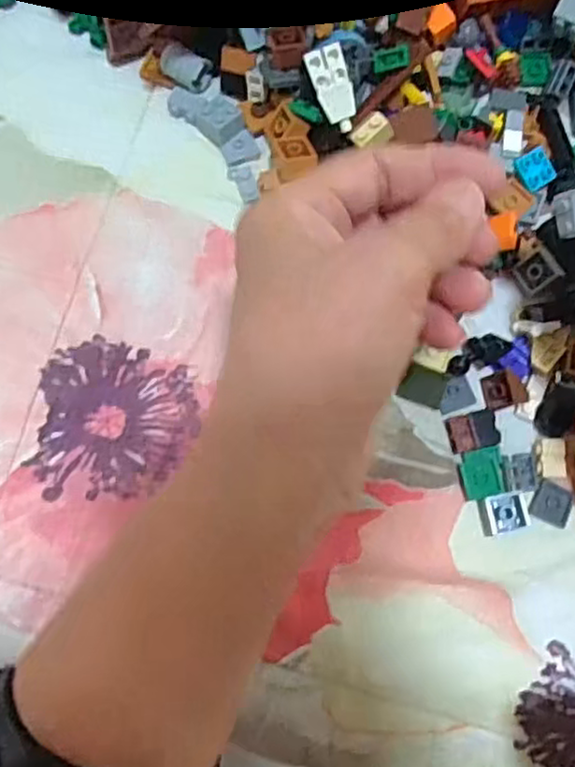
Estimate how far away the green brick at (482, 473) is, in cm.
29.0
